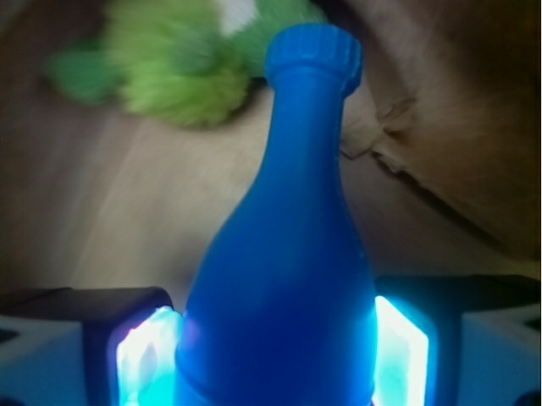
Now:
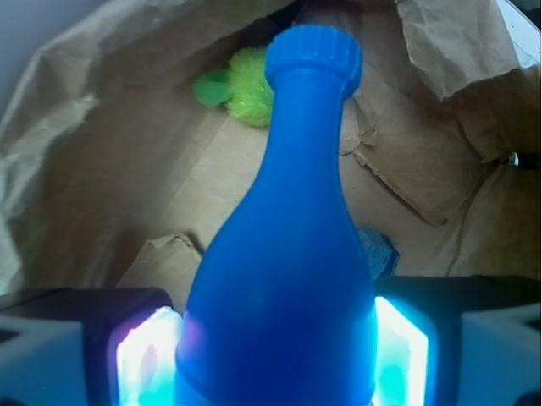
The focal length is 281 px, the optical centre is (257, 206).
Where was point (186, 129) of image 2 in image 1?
[79, 149]
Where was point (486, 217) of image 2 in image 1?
out of view
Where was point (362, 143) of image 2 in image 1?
[387, 130]
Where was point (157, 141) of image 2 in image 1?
[30, 177]
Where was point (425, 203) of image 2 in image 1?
[514, 226]
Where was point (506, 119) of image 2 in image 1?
out of view
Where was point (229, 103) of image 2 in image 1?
[124, 89]
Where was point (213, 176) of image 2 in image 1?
[134, 222]
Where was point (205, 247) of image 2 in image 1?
hidden
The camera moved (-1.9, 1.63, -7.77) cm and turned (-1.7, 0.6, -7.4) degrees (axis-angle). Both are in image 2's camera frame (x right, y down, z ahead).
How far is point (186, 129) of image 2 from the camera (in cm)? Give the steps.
Match in image 1: (79, 149)
Lens distortion: too large to triangulate
Estimated depth ≈ 17.8 cm
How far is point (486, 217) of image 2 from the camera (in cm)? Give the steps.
Match in image 1: out of view, so can't triangulate
Estimated depth ≈ 15.4 cm
